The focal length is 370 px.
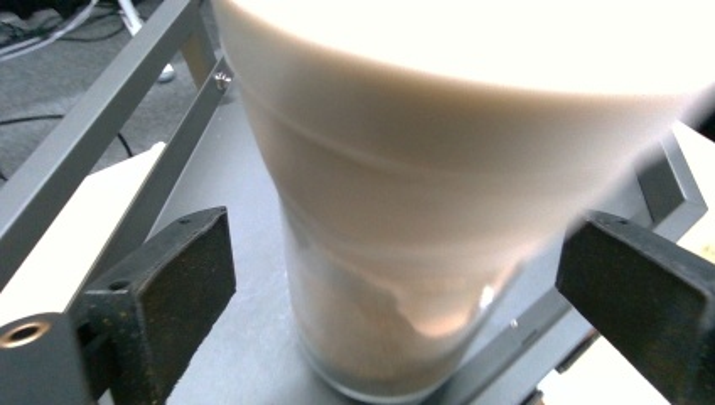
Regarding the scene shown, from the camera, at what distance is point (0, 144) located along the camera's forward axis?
1271mm

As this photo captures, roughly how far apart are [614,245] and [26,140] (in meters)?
1.735

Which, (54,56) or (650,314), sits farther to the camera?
(54,56)

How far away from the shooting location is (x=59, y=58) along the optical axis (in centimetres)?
152.9

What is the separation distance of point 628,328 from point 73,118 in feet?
0.765

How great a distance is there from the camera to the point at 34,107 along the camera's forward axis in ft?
4.496

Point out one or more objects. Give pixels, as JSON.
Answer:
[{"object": "tall white cup", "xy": [405, 169]}]

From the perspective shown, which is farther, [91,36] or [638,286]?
[91,36]

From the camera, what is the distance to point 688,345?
6.2cm

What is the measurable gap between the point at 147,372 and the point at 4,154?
168.5cm

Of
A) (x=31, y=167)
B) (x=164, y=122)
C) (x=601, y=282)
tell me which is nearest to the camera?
(x=601, y=282)

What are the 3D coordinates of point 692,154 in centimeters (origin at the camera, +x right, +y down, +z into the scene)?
(34.1, -4.9, 37.1)

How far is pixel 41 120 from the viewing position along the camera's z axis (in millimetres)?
1338

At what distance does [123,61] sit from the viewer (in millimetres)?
205

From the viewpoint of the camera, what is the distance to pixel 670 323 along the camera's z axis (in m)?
0.065

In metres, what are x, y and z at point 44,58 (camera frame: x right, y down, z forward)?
(-1.316, -0.608, 1.528)

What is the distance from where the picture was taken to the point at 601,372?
25.3 cm

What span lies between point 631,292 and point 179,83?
1725 millimetres
